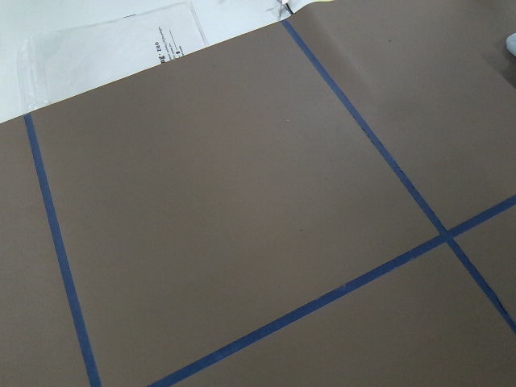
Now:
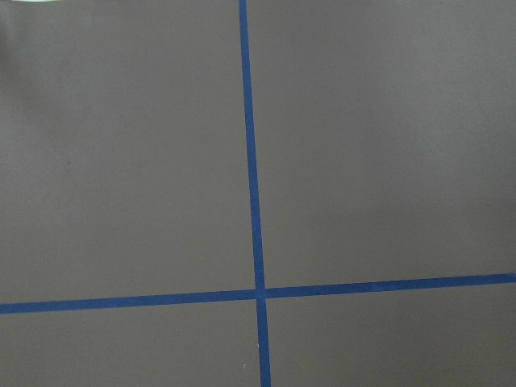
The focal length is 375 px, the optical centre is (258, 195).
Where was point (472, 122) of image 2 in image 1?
[266, 160]
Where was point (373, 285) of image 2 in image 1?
[216, 355]
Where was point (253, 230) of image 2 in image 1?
[81, 347]
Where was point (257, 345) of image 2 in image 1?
out of view
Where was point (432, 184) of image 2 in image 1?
[245, 231]
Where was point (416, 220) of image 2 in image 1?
[240, 271]
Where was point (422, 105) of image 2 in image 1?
[218, 161]
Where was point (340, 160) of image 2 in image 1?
[154, 242]
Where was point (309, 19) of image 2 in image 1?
[95, 121]
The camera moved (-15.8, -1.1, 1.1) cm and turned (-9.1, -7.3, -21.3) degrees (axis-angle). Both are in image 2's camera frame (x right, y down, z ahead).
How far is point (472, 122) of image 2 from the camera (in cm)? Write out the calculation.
Match in image 1: (266, 160)
Lens distortion: small
With the camera's turn undone = (266, 160) rotated by (9.1, 7.3, 21.3) degrees = (338, 114)
Parallax in x = 338 - 472 = -134 px
Pixels from centre = 338 - 258 = 80 px
Depth = (focal length * move right - pixels from centre * move ahead) / parallax = (375 * (-15.8) - 80 * 1.1) / (-134) = (-5925 - 88) / (-134) = -6013 / (-134) = 44.9 cm
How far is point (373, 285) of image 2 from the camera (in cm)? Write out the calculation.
Match in image 1: (216, 355)
Lens distortion: small
With the camera's turn undone = (216, 355) rotated by (9.1, 7.3, 21.3) degrees = (223, 272)
Parallax in x = 223 - 373 = -150 px
Pixels from centre = 223 - 258 = -35 px
Depth = (focal length * move right - pixels from centre * move ahead) / parallax = (375 * (-15.8) - (-35) * 1.1) / (-150) = (-5925 - (-38.5)) / (-150) = -5886.5 / (-150) = 39.2 cm
